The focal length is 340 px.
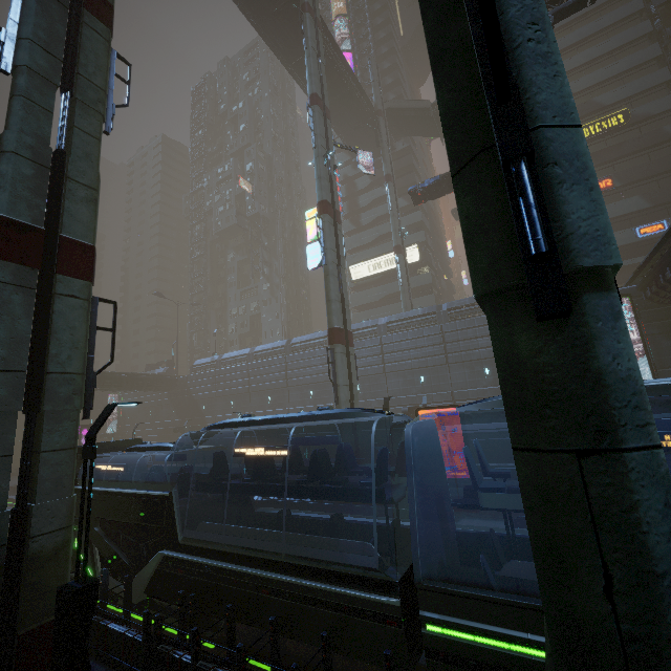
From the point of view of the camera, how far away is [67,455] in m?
8.13

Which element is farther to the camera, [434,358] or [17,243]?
[434,358]

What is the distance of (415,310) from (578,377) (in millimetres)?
31761

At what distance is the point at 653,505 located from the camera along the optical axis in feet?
5.15

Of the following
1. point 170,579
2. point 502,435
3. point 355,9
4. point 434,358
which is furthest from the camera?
point 355,9

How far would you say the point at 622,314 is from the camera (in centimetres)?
179

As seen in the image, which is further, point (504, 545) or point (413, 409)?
point (413, 409)

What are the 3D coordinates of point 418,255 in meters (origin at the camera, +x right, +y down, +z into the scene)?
(11.01, -10.59, 44.31)

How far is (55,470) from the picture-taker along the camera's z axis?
25.8 feet

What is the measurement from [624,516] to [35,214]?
39.1 feet

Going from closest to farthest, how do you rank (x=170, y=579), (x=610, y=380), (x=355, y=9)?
1. (x=610, y=380)
2. (x=170, y=579)
3. (x=355, y=9)

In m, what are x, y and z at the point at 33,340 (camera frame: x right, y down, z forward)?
(-7.19, 0.11, 7.98)

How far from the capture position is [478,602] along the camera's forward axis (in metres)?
5.29

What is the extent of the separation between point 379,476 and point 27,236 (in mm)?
10050

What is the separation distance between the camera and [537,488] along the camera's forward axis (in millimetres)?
1816

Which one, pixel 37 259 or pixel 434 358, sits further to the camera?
pixel 434 358

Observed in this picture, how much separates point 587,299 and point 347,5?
81.1 m

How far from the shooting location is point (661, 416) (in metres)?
22.0

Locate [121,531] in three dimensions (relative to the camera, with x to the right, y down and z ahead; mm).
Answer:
(-6670, 6083, 10438)

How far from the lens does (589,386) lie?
1.72m

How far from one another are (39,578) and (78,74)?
13399 mm

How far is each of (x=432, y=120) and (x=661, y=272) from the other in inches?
1248

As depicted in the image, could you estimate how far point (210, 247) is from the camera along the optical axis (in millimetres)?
70000
